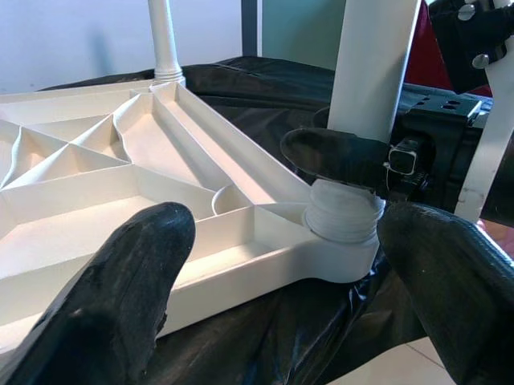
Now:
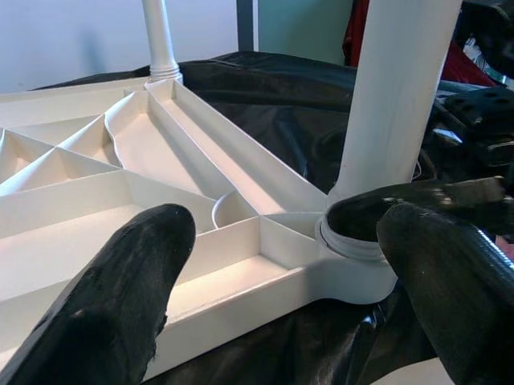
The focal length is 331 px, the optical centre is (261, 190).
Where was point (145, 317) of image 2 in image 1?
on the gripper
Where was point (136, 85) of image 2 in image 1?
[141, 87]
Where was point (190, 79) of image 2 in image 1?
[193, 82]
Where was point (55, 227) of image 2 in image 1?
[69, 214]
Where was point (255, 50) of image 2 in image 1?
[259, 55]
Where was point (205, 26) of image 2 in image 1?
[208, 31]
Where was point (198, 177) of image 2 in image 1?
[199, 172]
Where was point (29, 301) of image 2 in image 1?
[52, 270]
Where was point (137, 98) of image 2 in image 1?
[143, 99]
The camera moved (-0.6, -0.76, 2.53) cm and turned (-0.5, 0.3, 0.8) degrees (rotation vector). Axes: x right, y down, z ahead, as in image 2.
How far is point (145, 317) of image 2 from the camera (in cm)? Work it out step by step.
Match in image 1: it moves with the camera, so can't triangulate
Depth ≈ 7.1 cm
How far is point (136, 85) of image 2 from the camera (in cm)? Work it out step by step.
Match in image 1: (141, 87)
Lens distortion: small
With the camera's turn undone = (141, 87) rotated by (0.5, -0.3, -0.8) degrees = (137, 85)
Parallax in x = 137 - 136 = 1 px, too small to triangulate
Depth ≈ 49.1 cm
